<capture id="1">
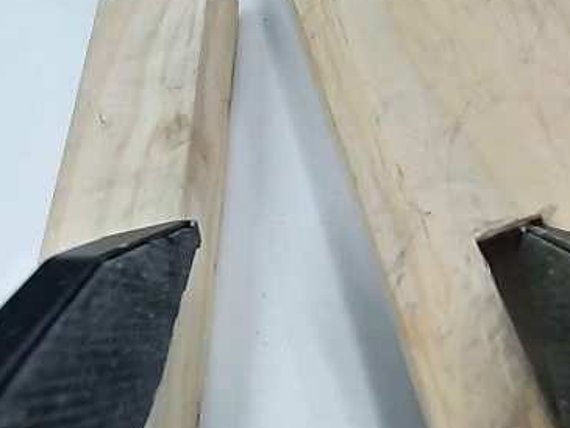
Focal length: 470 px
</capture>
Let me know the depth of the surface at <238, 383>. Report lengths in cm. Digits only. 12.0
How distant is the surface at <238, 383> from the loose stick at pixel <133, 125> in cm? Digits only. 7.3
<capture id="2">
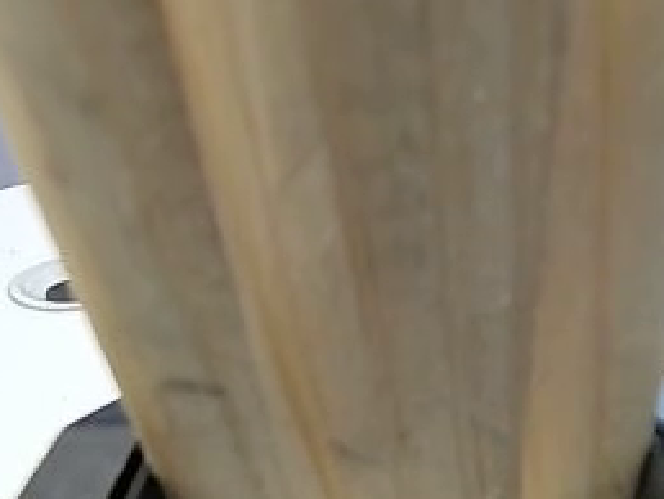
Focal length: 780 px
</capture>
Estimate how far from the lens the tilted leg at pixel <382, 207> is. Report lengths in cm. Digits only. 5.0
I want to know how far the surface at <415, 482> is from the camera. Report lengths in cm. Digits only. 6.2
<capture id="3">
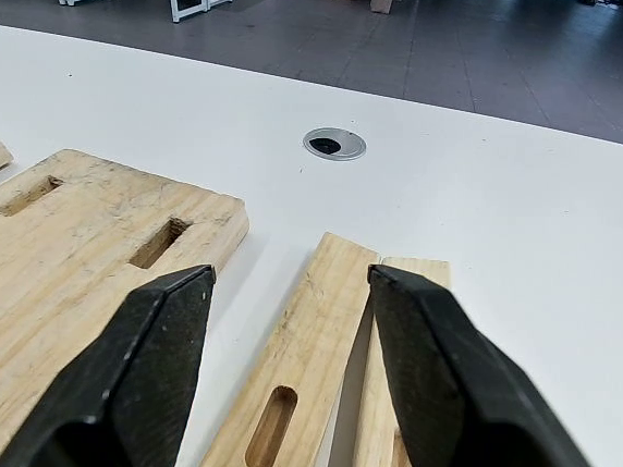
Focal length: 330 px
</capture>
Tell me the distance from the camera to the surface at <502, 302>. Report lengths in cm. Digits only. 19.8
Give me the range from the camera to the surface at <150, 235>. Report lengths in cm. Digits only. 17.0
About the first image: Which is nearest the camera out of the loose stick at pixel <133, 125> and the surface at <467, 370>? surface at <467, 370>
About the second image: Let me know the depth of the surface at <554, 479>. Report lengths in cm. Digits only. 6.2
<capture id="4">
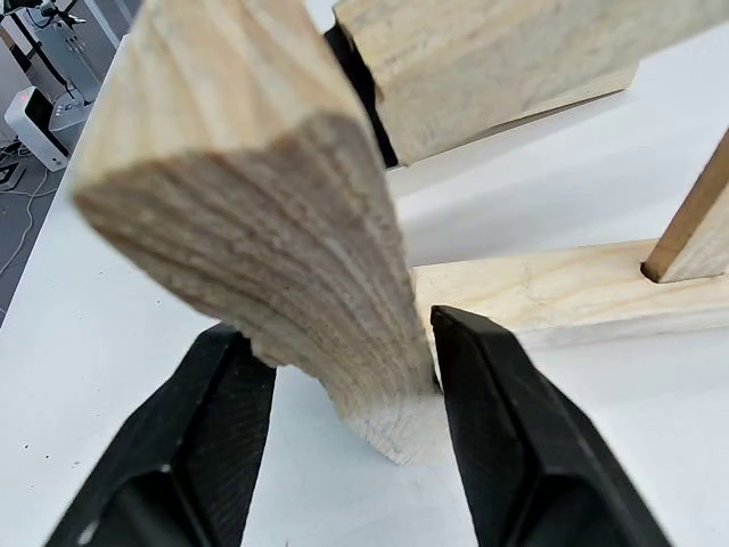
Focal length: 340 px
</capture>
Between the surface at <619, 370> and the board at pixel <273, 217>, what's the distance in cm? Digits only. 14.7
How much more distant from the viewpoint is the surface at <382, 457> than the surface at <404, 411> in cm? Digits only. 4.1
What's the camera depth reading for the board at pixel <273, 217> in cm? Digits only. 4.9
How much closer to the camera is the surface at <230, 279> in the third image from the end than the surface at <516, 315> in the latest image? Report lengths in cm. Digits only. 7.5
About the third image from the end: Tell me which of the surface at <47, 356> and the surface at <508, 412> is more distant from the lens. surface at <47, 356>
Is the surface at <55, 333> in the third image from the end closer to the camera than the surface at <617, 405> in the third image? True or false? False
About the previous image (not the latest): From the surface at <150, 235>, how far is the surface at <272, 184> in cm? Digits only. 11.2
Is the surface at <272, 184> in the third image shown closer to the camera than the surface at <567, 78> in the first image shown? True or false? False
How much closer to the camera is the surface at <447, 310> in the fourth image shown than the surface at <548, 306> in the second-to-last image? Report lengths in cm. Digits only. 11.3
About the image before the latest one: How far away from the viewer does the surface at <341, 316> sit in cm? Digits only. 15.3
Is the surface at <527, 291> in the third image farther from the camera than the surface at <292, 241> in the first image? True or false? True
